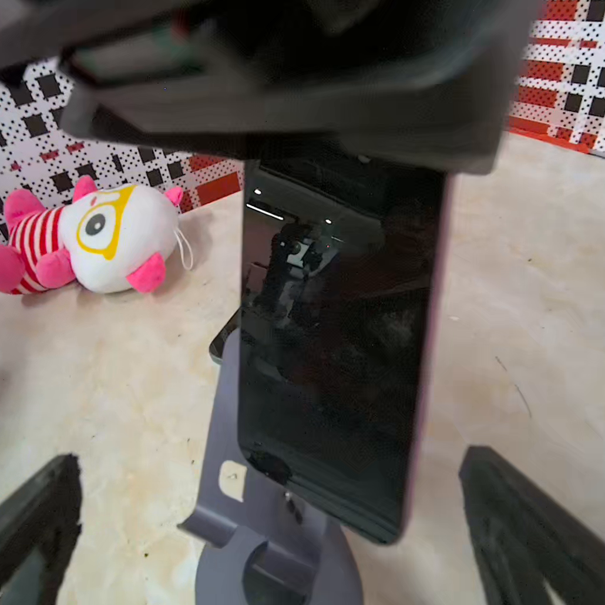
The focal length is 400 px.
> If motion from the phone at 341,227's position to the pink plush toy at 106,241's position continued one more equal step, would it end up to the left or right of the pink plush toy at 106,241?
left
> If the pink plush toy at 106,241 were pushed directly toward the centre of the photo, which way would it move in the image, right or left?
right
